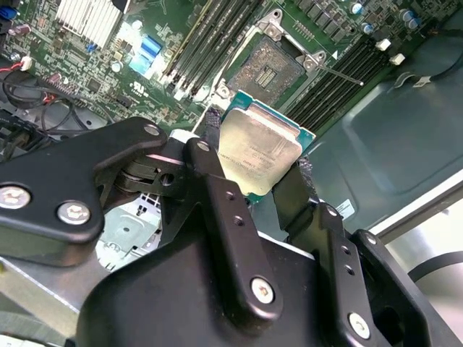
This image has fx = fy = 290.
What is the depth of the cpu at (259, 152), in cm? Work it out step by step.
Real size ≈ 4.3 cm
Edge pixels: (220, 126), (287, 171)
Size in pixels = √((287 − 220)² + (171 − 126)²) = 81 px
Depth = focal length × real size ÷ size in pixels = 290 × 4.3 ÷ 81 = 15.4 cm
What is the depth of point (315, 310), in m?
0.07
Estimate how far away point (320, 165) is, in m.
0.29
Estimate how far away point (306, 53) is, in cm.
26.3
